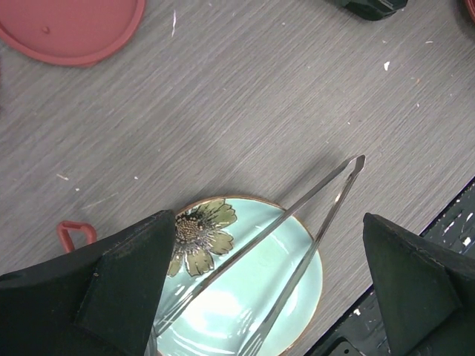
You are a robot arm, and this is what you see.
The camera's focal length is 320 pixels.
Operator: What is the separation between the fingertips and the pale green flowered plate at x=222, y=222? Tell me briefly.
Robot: The distance separating the pale green flowered plate at x=222, y=222 from the fingertips is 20.1cm.
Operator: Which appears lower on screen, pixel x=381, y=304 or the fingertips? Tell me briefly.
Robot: In the shot, pixel x=381, y=304 appears lower than the fingertips.
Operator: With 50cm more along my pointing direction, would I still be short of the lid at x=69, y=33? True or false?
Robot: False
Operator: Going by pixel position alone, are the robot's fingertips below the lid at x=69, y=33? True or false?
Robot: True.
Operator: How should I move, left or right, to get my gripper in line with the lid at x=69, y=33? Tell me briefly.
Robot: The lateral correction needed for the lid at x=69, y=33 is to the left.
